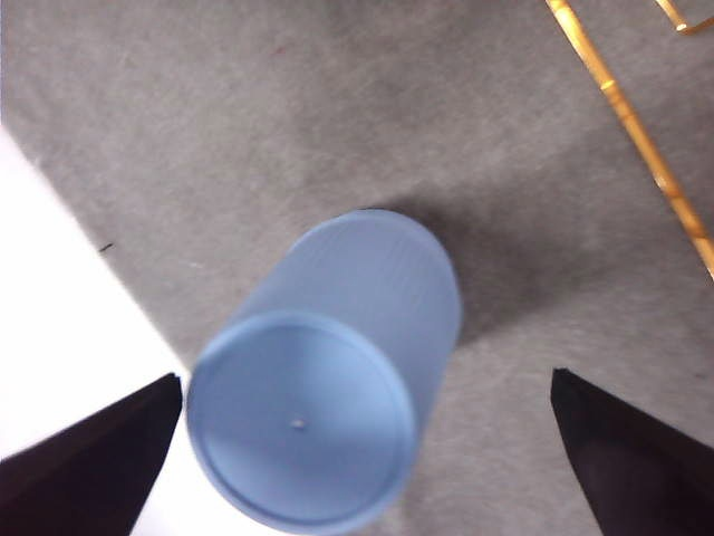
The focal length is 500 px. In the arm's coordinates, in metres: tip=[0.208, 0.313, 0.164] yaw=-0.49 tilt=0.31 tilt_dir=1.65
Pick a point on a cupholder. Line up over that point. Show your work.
Cupholder: pixel (346, 302)
Going straight down, the gripper lands at: (369, 387)
Offset right in the image: about -0.007 m
Offset up in the image: about 0.020 m
Image right, in the arm's axes = (cos(yaw), sin(yaw)) = (cos(-0.49), sin(-0.49)) = (0.882, -0.471)
Image up, in the arm's axes = (-sin(yaw), cos(yaw)) = (0.471, 0.882)
Move = offset right * image right + offset up * image up = -0.007 * (0.882, -0.471) + 0.020 * (0.471, 0.882) = (0.003, 0.021) m
Goal = tip + move = (0.208, 0.313) + (0.003, 0.021) = (0.211, 0.334) m
Distance to move = sqrt(0.003^2 + 0.021^2) = 0.021 m
Lined up before moving (within 0.02 m)? 0.021 >= 0.02, so no
